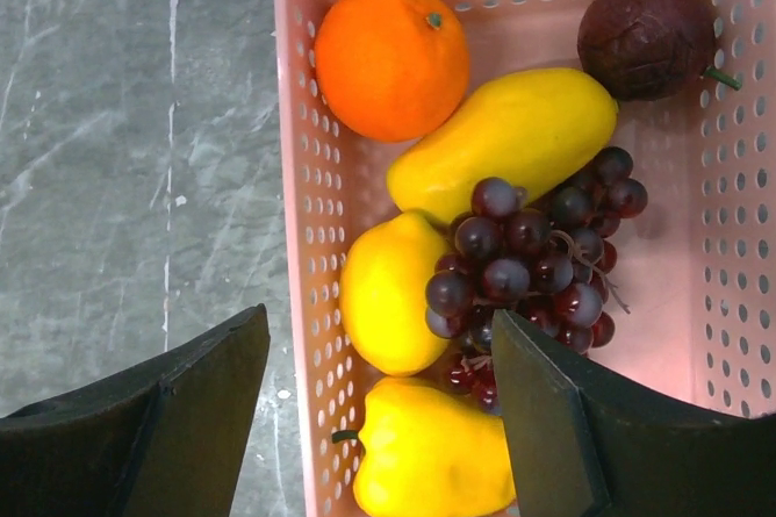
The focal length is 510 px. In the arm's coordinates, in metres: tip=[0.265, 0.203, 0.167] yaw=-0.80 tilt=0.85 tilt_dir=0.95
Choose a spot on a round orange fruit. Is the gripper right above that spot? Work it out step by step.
Round orange fruit: at (392, 51)
Where the gripper would land: (419, 293)
Offset right in the picture ~ -0.012 m
Offset up in the picture ~ 0.105 m
Picture right, in the arm's axes = (cos(yaw), sin(yaw)) = (cos(-0.80), sin(-0.80)) = (0.697, -0.717)
Picture up, in the arm's axes = (-sin(yaw), cos(yaw)) = (0.717, 0.697)
Move = offset right * picture right + offset up * picture up = -0.012 * (0.697, -0.717) + 0.105 * (0.717, 0.697) = (0.067, 0.082) m
Goal = tip + move = (0.265, 0.203) + (0.067, 0.082) = (0.332, 0.285) m
Distance to move = sqrt(0.067**2 + 0.082**2) = 0.106 m
Lined up (within 0.02 m)? 0.106 >= 0.02, so no
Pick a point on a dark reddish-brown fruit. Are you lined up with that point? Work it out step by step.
Dark reddish-brown fruit: at (648, 45)
Where the gripper would land: (419, 293)
Offset right in the picture ~ 0.100 m
Offset up in the picture ~ 0.112 m
Picture right, in the arm's axes = (cos(yaw), sin(yaw)) = (cos(-0.80), sin(-0.80)) = (0.697, -0.717)
Picture up, in the arm's axes = (-sin(yaw), cos(yaw)) = (0.717, 0.697)
Move = offset right * picture right + offset up * picture up = 0.100 * (0.697, -0.717) + 0.112 * (0.717, 0.697) = (0.150, 0.006) m
Goal = tip + move = (0.265, 0.203) + (0.150, 0.006) = (0.415, 0.209) m
Distance to move = sqrt(0.150**2 + 0.006**2) = 0.150 m
Lined up (within 0.02 m)? 0.150 >= 0.02, so no
